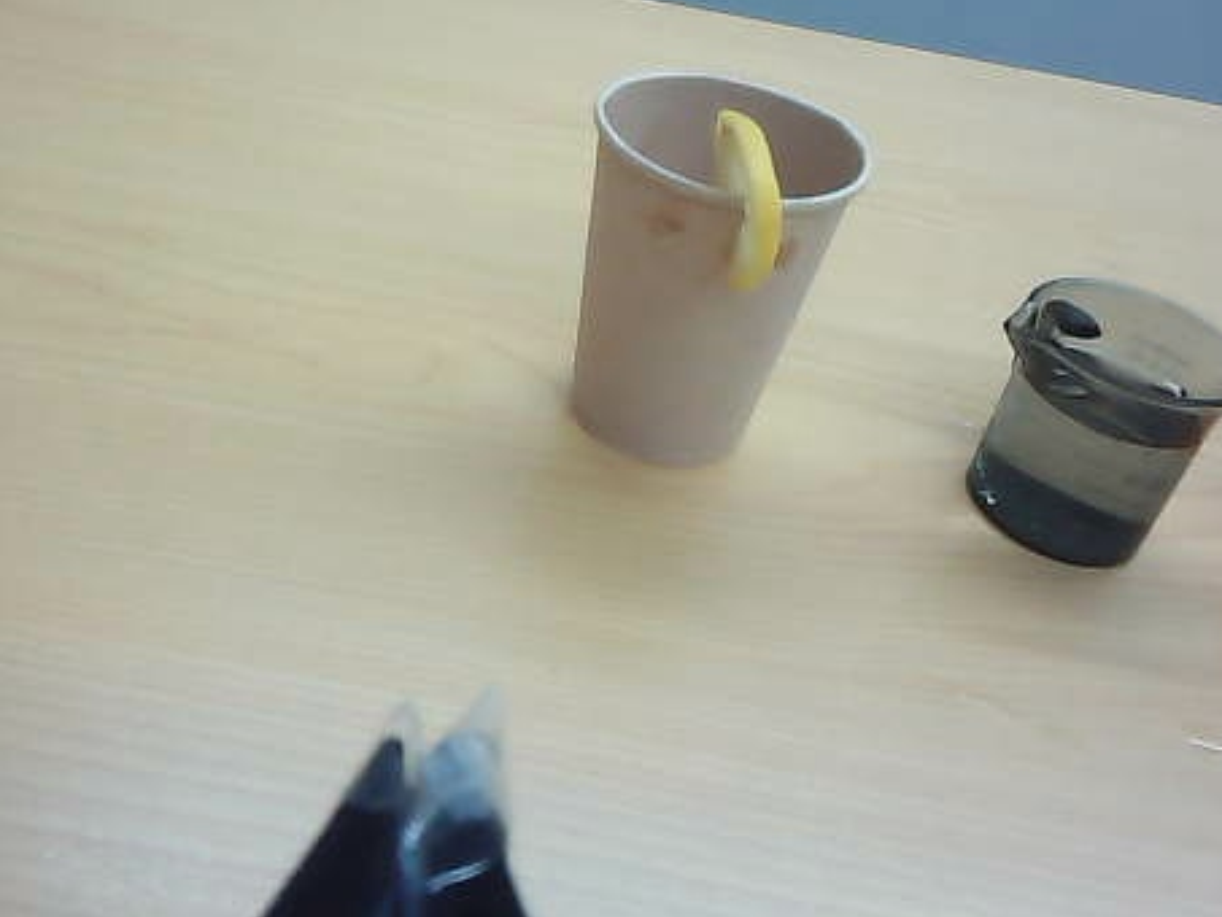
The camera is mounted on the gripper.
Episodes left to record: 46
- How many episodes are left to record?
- There are 46 episodes left to record.
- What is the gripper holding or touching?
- The gripper isn't holding or touching anything.
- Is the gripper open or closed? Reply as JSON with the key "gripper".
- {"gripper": "closed"}
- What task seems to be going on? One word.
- Garnishing
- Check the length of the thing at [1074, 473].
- At its longest, the thing at [1074, 473] measures roughly 8.3 cm.
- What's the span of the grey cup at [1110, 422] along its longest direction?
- The physical length of the grey cup at [1110, 422] comes to roughly 8.4 cm.
